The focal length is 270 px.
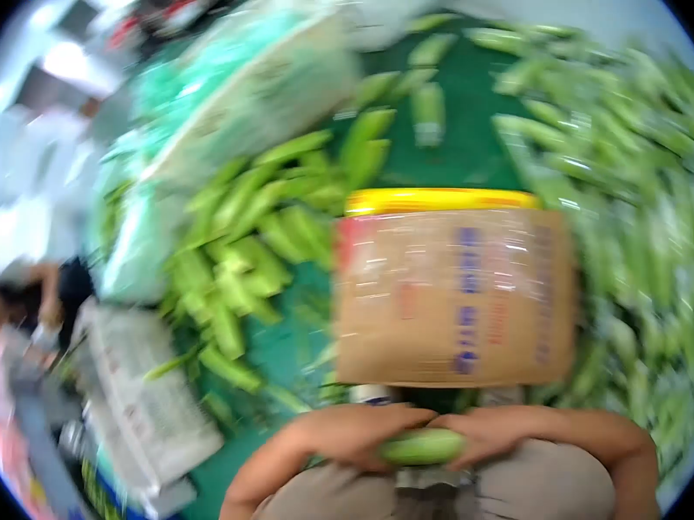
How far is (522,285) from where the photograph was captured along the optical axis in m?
0.36

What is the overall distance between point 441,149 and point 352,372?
0.58m

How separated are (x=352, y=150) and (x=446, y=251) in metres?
0.42

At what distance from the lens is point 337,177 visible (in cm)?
68.3

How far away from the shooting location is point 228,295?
70.4cm

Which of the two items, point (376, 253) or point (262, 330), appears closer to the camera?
point (376, 253)

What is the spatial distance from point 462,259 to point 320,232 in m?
0.39

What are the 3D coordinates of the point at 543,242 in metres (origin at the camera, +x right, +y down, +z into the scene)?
(0.328, -0.029, 0.357)

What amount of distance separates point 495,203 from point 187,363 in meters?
1.04

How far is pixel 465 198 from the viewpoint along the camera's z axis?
1.747 ft

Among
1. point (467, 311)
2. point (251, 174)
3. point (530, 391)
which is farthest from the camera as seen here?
point (251, 174)

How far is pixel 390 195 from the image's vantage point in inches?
23.24

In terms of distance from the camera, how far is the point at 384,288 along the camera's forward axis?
42.9 centimetres

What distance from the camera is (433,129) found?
652 millimetres

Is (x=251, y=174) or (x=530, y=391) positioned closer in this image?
(x=530, y=391)

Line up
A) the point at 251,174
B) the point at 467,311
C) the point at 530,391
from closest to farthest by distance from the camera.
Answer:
the point at 467,311, the point at 530,391, the point at 251,174

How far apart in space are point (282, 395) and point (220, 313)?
299 mm

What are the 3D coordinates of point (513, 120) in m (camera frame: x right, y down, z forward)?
(0.438, -0.365, 0.528)

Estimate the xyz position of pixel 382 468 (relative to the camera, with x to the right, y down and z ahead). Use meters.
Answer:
(0.045, 0.269, 0.264)

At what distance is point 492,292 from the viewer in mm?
373

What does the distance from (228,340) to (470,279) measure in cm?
66.2

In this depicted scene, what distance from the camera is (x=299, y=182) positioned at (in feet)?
2.25

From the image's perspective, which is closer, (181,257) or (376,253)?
(376,253)
